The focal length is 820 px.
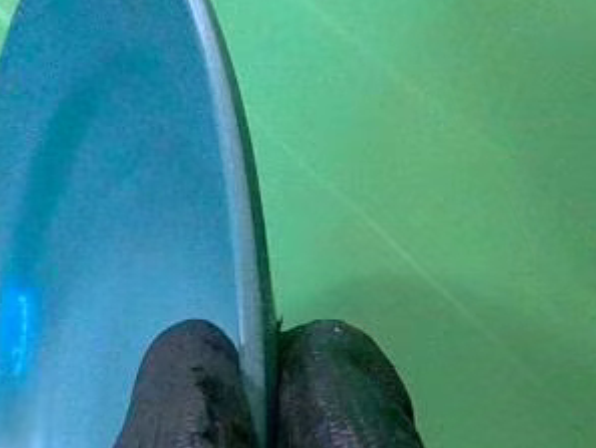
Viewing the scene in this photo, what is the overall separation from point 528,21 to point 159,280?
1.050 ft

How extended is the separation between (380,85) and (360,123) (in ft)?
0.072

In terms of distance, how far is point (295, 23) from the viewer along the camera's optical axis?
0.447 metres

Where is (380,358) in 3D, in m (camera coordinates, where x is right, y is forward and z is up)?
(0.008, 0.084, -0.014)

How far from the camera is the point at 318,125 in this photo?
0.449 metres

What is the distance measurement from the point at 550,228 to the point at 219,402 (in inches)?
15.19

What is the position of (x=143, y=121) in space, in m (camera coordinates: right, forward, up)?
(-0.032, 0.165, 0.021)

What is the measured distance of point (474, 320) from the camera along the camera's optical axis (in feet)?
1.456

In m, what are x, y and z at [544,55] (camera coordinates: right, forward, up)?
(0.120, 0.426, 0.082)

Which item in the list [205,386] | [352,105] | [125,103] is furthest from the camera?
[352,105]

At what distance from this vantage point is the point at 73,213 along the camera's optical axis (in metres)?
0.208

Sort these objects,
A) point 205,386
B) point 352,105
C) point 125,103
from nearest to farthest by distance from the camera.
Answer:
point 205,386, point 125,103, point 352,105

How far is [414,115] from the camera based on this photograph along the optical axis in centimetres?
44.1

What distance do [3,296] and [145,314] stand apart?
98 millimetres

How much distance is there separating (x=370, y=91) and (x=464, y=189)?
0.071 metres

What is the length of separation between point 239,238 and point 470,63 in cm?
37.0

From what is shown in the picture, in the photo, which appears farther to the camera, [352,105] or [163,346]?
[352,105]

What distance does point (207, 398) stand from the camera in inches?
2.79

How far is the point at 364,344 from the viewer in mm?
84

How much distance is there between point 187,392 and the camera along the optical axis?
0.235ft

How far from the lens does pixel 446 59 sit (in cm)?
43.6

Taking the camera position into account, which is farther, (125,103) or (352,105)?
(352,105)

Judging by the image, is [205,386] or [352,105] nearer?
[205,386]
